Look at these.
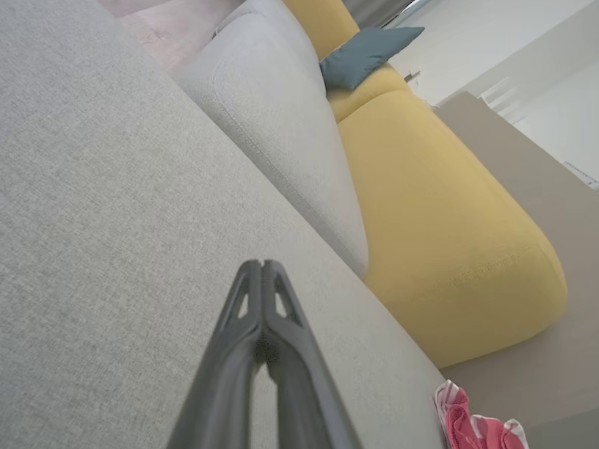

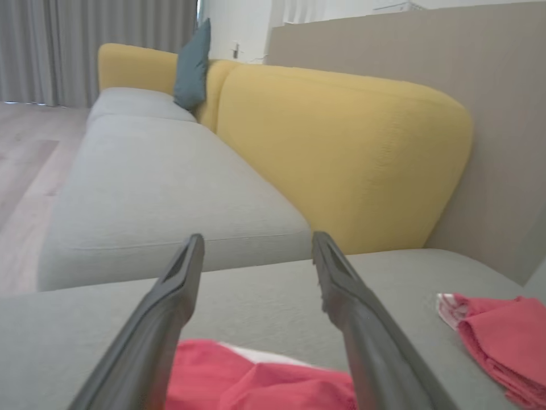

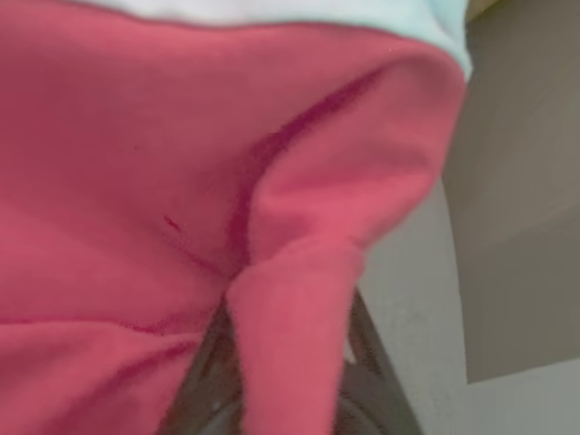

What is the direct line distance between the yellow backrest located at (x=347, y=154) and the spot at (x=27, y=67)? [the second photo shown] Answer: 11.3 ft
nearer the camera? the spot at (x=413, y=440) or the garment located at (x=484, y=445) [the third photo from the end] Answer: the spot at (x=413, y=440)
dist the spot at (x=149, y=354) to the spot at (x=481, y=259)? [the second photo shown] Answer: 2.7 ft
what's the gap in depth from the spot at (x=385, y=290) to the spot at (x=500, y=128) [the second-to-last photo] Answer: 0.8 ft
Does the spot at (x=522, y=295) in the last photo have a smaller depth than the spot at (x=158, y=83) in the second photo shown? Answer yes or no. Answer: yes
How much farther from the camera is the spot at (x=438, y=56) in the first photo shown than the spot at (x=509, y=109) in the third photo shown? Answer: 6.1 ft
